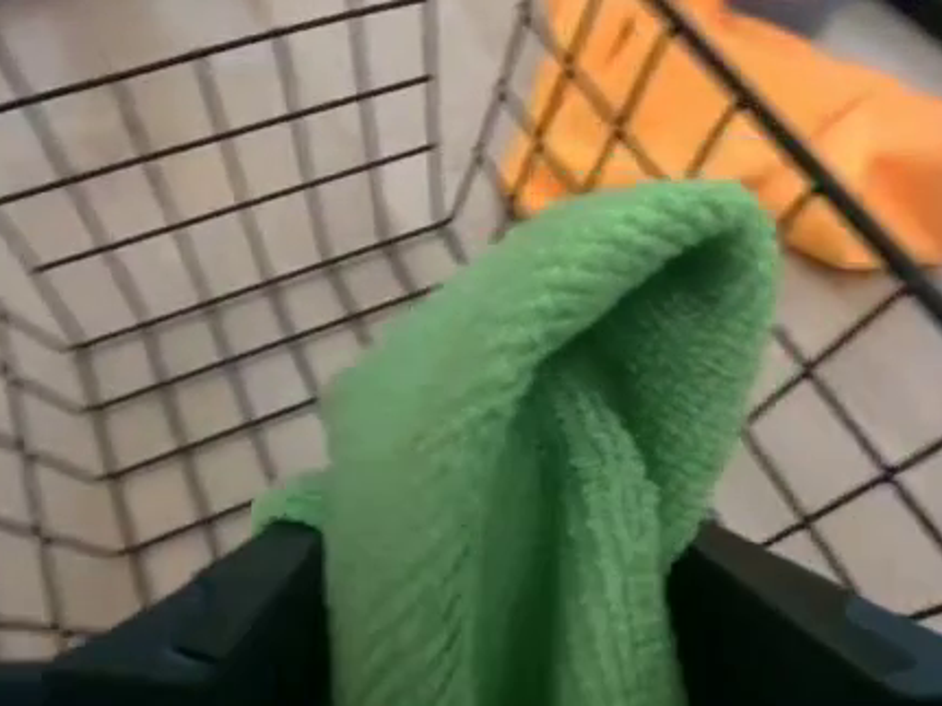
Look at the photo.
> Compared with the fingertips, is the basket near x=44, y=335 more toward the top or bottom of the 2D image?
The basket near x=44, y=335 is nearer the top of the 2D image than the fingertips.
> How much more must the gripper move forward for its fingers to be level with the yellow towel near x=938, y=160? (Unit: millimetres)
About 190 mm, forward only.
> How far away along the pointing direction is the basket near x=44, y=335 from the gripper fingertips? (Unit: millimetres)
Still 158 mm.
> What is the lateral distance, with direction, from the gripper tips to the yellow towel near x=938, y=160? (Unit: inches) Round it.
7 in right.
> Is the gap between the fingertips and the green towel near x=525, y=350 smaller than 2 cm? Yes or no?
No.
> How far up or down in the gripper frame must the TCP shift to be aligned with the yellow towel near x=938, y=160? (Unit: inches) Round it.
It's 2 in up.
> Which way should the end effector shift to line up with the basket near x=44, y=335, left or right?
Left!
